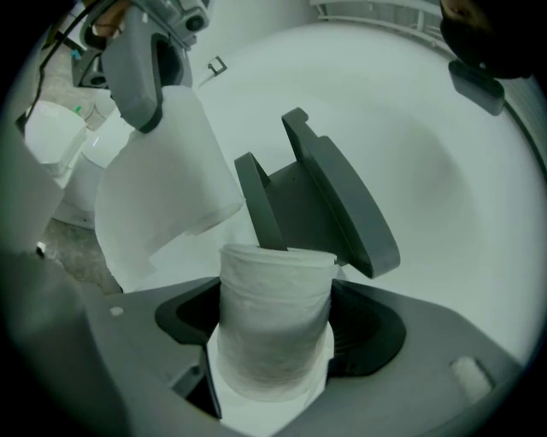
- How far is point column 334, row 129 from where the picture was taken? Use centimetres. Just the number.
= 18.7
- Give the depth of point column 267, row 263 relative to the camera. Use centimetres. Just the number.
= 6.6
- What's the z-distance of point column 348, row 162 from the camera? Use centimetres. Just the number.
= 8.0
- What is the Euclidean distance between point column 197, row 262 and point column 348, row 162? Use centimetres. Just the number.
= 29.6
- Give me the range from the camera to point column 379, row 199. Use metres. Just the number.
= 0.146
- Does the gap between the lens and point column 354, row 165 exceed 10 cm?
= yes
